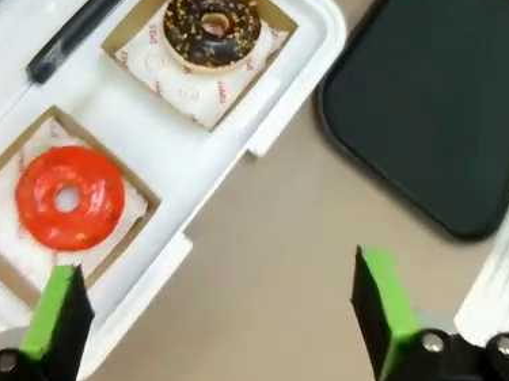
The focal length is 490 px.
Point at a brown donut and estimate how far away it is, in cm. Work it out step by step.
Pixel: (212, 4)
Edge pixels: (168, 41), (257, 11)
Apparent size = √((257 − 168)² + (41 − 11)²) = 94 px
Physical size ≈ 9.0 cm
Depth = focal length × physical size ÷ apparent size = 490 × 9.0 ÷ 94 = 46.9 cm
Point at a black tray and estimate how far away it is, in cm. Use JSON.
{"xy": [439, 92], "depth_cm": 50.0}
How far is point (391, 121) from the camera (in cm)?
48.4
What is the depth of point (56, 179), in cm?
39.6
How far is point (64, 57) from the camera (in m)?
0.257
